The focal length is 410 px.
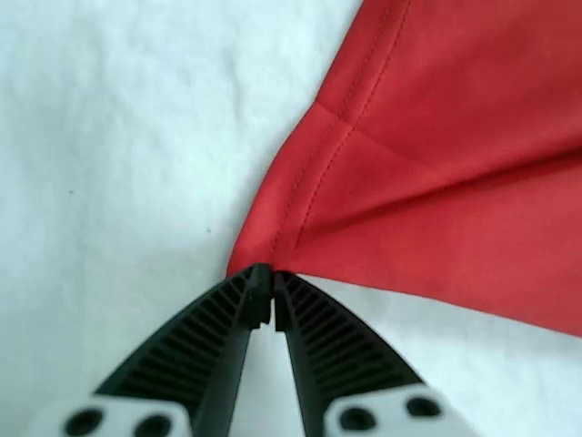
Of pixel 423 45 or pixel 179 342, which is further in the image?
pixel 423 45

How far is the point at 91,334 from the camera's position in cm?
14.7

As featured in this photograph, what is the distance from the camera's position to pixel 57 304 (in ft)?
0.489

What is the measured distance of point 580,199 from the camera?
13.5 centimetres

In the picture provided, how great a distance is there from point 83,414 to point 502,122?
14.3 centimetres

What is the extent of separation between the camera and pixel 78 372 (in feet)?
0.478

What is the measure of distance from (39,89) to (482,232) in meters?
0.171

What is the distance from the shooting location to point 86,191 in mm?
153

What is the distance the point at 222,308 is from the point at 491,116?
0.108 m

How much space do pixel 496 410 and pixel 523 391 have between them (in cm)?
1.1

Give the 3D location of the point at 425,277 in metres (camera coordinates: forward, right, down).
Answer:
(0.135, 0.044, 0.019)

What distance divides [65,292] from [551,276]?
0.545 feet

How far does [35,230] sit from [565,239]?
7.26 inches

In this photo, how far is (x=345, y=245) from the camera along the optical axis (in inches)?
5.46

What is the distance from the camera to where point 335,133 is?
14.4cm

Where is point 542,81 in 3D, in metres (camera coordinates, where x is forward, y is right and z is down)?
(0.140, 0.086, -0.047)

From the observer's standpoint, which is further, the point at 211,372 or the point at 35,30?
the point at 35,30

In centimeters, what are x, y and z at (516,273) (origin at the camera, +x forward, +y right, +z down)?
(13.3, 7.2, 1.8)

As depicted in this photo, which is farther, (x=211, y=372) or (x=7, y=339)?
(x=7, y=339)

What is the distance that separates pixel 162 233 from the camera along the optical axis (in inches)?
5.83

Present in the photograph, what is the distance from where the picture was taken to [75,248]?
0.151 m
